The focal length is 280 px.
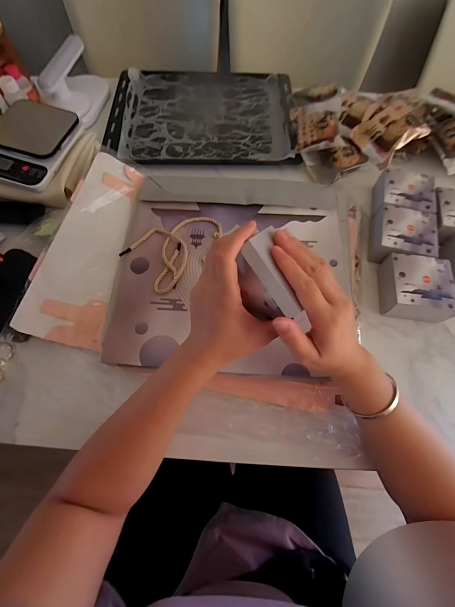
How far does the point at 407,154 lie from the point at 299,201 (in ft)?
0.87

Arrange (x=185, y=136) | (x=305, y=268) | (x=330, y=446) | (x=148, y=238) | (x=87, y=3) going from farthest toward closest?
(x=87, y=3) → (x=185, y=136) → (x=148, y=238) → (x=330, y=446) → (x=305, y=268)

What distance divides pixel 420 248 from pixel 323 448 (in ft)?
1.07

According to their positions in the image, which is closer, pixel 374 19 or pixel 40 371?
pixel 40 371

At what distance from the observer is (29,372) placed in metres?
0.38

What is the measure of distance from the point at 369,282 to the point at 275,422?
0.866 feet

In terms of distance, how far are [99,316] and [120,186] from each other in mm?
239

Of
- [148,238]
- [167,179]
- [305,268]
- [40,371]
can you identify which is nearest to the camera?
[305,268]

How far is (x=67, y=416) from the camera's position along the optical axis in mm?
371

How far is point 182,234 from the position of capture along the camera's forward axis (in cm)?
45.5

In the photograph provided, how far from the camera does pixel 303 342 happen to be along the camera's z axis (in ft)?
0.88

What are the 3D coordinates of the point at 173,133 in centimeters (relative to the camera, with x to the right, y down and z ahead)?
(-11.2, -35.3, 58.6)

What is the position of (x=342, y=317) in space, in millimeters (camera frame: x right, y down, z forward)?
(109, 13, 266)

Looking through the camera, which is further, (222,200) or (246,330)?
(222,200)

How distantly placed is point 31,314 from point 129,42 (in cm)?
88.1

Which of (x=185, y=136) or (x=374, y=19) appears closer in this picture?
(x=185, y=136)

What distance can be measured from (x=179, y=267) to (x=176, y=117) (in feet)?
1.27

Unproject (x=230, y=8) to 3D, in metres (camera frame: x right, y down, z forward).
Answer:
(0.009, -0.791, 0.757)

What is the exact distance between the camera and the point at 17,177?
0.46m

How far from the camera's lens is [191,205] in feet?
1.59

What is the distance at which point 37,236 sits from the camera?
44.4cm

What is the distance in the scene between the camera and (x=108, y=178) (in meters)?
0.48

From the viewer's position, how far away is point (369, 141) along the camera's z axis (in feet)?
1.73
